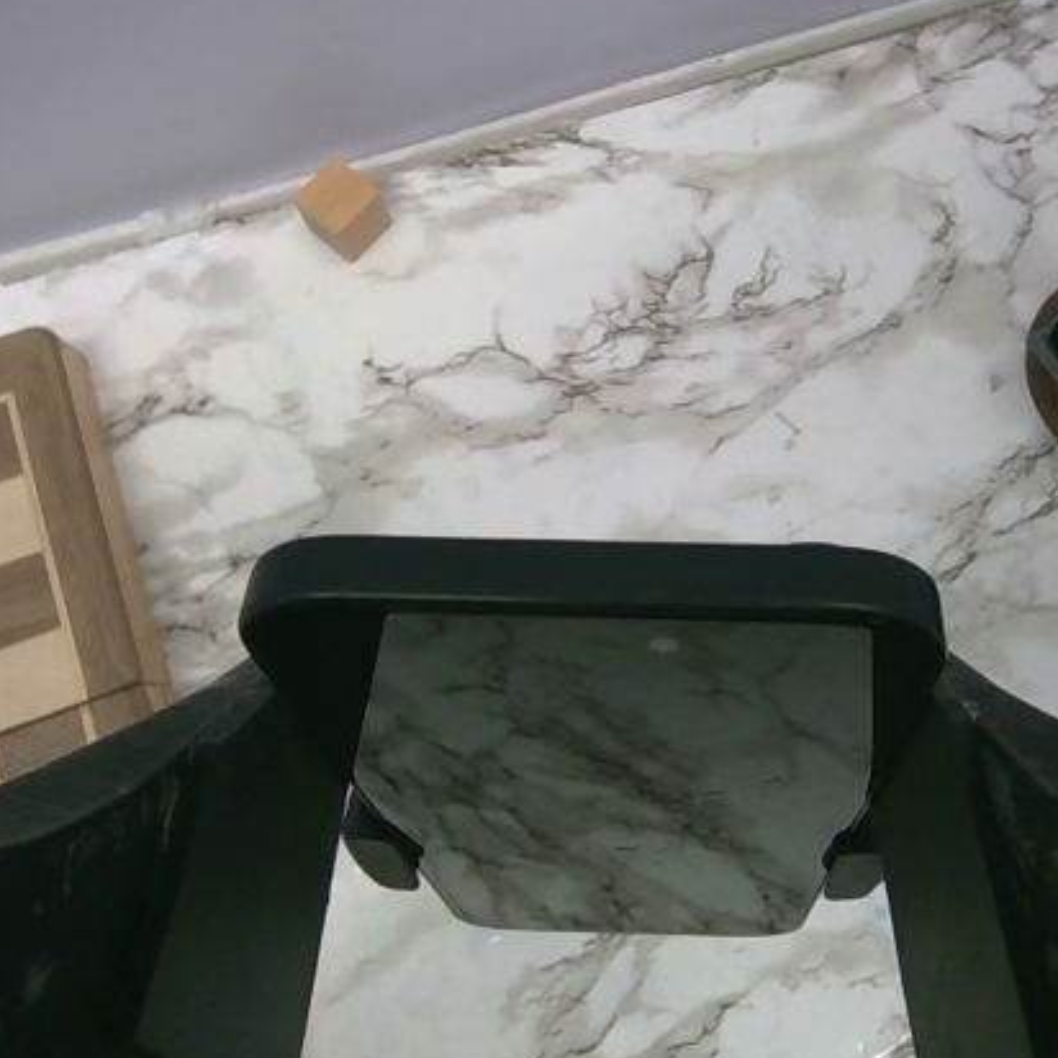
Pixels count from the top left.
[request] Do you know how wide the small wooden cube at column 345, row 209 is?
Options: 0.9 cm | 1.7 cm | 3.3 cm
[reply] 3.3 cm
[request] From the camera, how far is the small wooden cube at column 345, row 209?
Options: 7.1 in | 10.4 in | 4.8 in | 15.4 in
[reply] 15.4 in
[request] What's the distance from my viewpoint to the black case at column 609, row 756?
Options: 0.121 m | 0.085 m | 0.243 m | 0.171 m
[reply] 0.121 m
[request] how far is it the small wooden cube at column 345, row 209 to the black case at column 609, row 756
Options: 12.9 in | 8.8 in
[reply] 12.9 in
